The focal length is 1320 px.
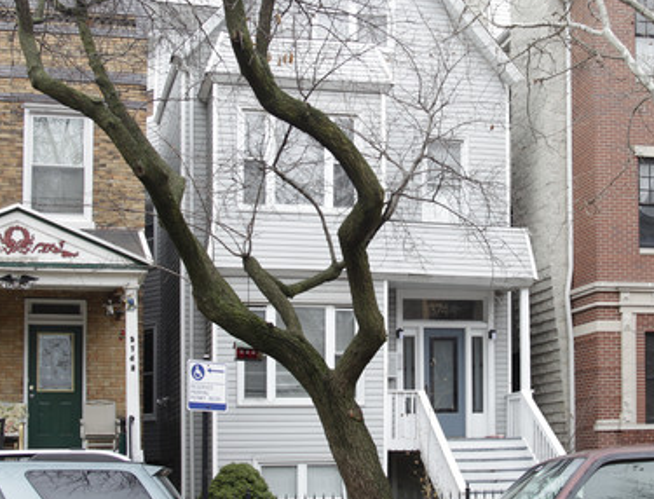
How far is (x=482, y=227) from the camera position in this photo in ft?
69.4

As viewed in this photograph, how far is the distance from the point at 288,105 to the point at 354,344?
238 cm

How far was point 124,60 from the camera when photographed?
2119cm

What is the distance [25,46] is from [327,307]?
34.8 ft

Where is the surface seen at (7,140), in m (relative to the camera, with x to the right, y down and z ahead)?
(-5.05, -1.73, 20.99)

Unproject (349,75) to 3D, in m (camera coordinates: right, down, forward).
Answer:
(0.39, -2.97, 22.43)

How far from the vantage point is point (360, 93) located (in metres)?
22.6

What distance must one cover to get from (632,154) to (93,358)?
383 inches

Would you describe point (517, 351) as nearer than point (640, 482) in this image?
No

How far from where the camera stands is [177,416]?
2458 centimetres

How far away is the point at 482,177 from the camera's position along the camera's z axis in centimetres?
2389

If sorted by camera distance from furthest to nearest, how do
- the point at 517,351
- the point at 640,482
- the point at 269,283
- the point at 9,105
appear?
the point at 517,351, the point at 9,105, the point at 269,283, the point at 640,482

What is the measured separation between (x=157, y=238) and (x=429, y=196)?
646cm

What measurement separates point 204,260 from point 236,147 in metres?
9.36

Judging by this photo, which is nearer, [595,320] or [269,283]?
[269,283]

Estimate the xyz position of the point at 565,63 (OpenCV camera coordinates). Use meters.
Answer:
(4.52, -3.52, 24.69)

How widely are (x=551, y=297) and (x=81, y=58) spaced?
9.79m

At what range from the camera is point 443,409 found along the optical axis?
2423 centimetres

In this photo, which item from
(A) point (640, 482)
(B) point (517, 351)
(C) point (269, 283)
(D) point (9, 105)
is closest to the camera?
(A) point (640, 482)

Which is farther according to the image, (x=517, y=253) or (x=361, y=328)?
(x=517, y=253)

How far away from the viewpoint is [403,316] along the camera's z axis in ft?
79.5

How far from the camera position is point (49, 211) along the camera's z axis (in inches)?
828

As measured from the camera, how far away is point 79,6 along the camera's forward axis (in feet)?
43.7
